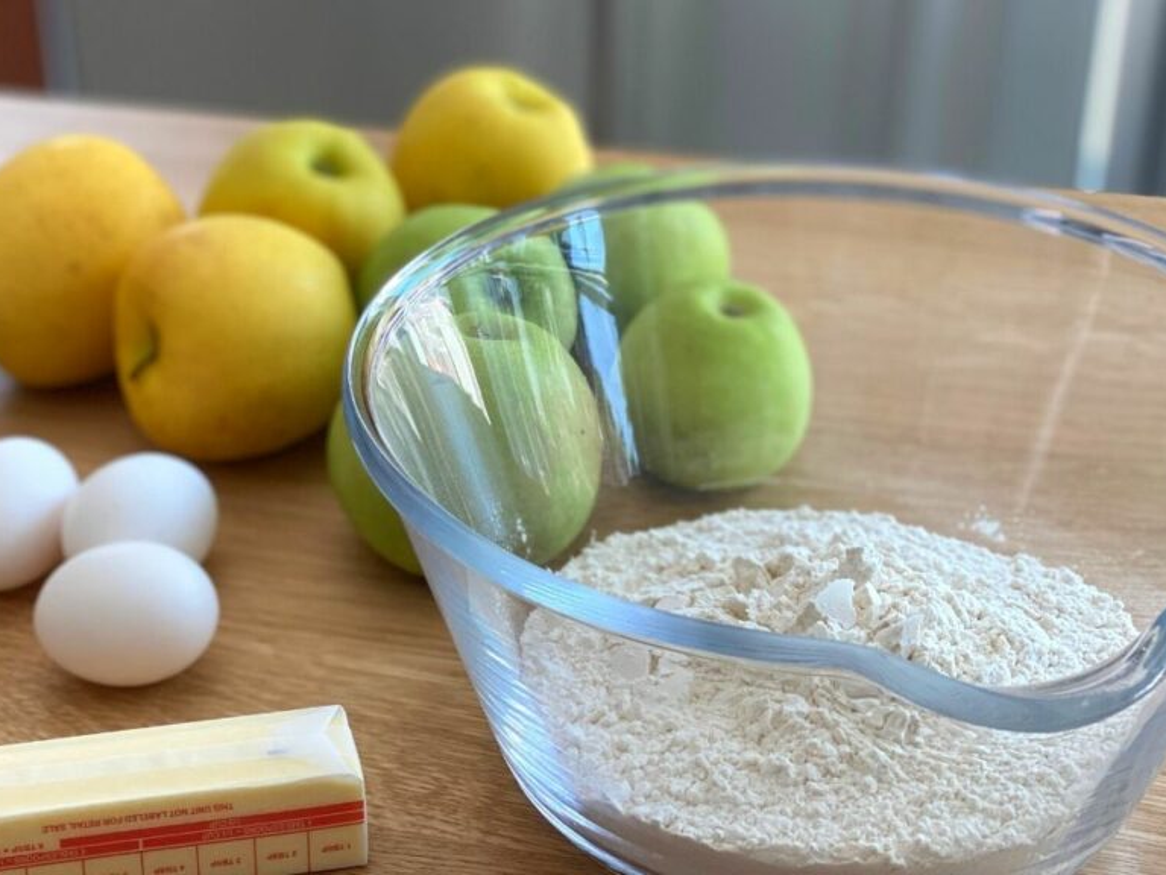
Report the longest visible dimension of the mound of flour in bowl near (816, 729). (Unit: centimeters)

16.0 cm

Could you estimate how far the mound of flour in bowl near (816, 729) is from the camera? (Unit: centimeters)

67.8 cm

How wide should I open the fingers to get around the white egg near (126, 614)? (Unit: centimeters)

4.3 cm

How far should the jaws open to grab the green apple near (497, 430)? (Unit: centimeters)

8.0 cm

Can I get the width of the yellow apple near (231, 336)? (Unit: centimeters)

8.3 cm

